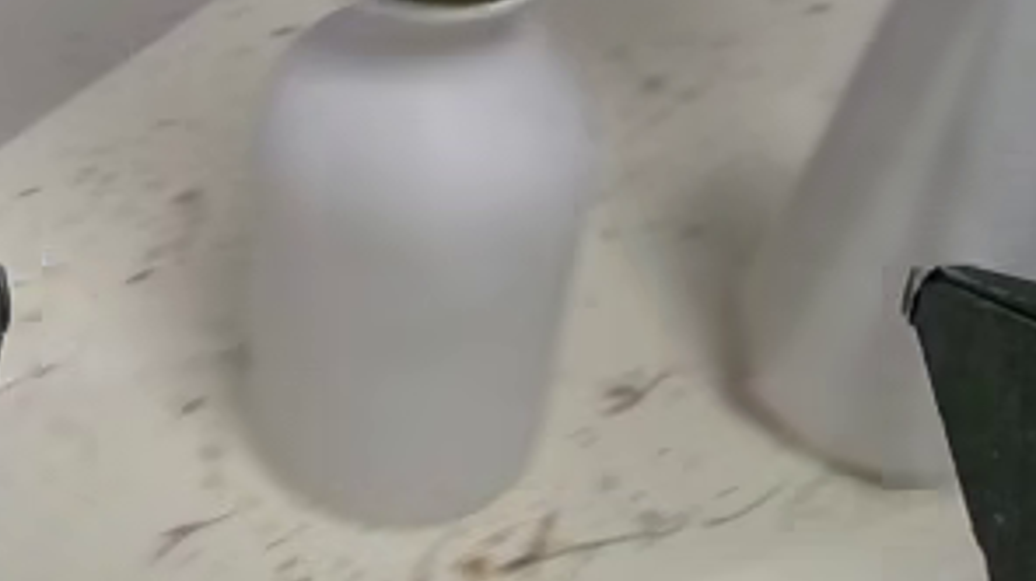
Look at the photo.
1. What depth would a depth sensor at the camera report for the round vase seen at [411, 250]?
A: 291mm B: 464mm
A
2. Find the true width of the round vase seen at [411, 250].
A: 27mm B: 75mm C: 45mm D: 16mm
B
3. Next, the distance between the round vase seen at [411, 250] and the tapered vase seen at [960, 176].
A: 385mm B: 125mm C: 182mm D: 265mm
B
